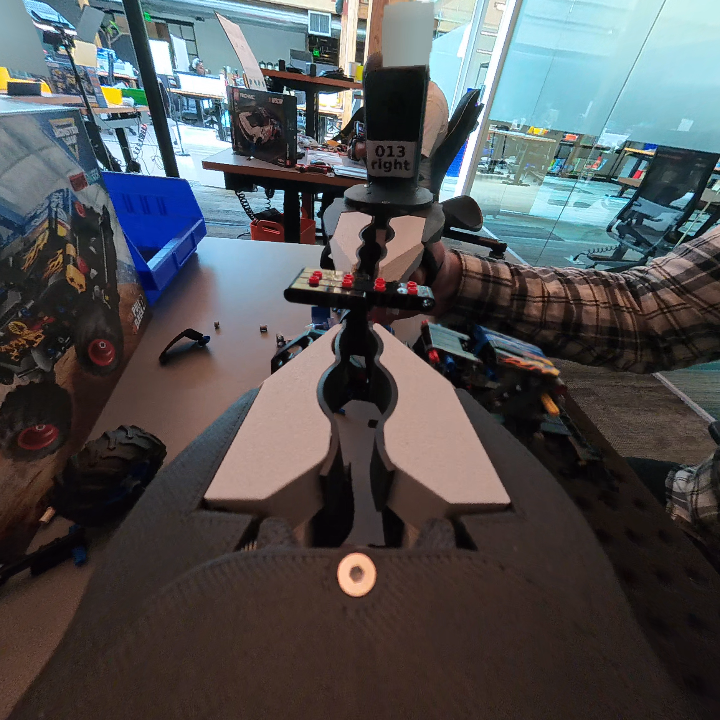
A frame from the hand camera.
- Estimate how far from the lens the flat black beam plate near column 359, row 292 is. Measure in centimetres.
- 14.2 centimetres.
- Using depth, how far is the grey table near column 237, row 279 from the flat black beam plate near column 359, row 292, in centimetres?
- The distance is about 36.5 centimetres.
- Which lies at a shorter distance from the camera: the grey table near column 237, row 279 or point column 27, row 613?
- Point column 27, row 613 is nearer.
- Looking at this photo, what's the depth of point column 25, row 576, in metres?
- Looks like 0.166 metres.
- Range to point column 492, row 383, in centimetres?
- It's roughly 16.3 centimetres from the lens.
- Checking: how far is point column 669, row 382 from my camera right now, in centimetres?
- The depth is 162.1 centimetres.
